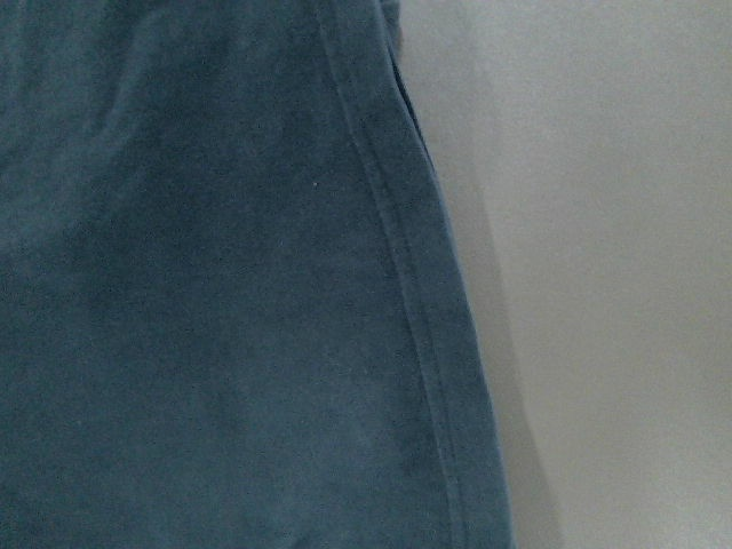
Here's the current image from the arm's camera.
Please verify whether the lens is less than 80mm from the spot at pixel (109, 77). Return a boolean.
false
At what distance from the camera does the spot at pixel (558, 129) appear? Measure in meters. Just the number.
0.174
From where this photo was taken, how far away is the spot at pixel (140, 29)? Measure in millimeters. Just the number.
187
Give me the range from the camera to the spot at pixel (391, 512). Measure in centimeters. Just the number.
18.6
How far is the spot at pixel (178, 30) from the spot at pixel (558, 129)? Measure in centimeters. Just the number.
13.5
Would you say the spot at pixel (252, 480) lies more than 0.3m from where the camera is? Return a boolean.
false
